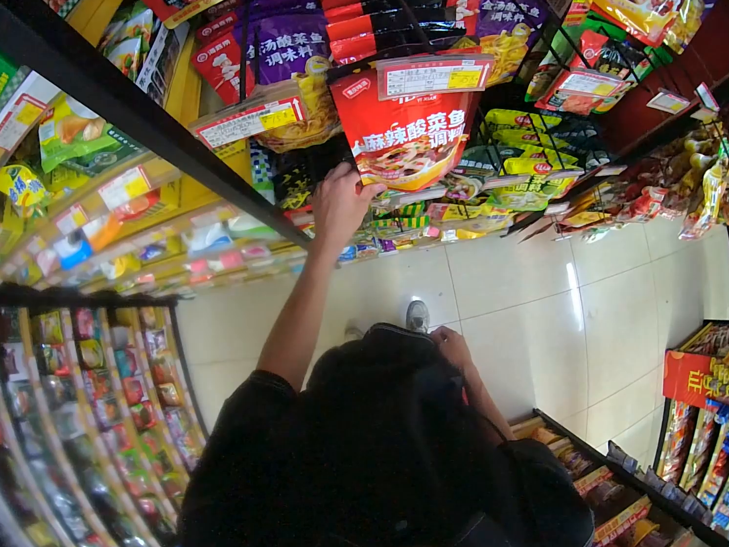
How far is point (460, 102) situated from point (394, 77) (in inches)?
6.45

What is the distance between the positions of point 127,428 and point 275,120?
1397 millimetres

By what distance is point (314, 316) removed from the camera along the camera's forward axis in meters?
0.430

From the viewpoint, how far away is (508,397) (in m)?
1.461

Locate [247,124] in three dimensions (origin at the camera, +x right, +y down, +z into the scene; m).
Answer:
(-0.102, -0.130, 0.225)

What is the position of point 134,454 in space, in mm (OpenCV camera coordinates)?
(-998, 793, 834)

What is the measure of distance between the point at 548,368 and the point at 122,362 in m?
2.260

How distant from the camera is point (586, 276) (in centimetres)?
149.8

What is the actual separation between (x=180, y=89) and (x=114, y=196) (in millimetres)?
167

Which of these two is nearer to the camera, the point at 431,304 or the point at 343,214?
the point at 343,214

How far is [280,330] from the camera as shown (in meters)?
0.419

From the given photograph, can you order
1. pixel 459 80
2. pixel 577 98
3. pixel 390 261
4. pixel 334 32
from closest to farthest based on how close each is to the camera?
pixel 459 80 → pixel 334 32 → pixel 577 98 → pixel 390 261

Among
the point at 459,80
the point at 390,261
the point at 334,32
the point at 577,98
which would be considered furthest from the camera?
the point at 390,261

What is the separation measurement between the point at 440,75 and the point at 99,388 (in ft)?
4.989

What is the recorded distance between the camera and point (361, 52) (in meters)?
0.283

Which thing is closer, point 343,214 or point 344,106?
point 344,106

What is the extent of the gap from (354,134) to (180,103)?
0.758 ft

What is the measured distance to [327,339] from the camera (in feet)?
4.844

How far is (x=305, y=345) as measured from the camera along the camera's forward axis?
42.5 centimetres

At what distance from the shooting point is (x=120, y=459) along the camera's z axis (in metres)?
0.737

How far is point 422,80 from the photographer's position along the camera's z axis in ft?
0.690

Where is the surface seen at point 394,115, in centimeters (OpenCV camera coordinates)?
(3.6, -18.5, 31.9)

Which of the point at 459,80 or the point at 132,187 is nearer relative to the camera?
the point at 459,80
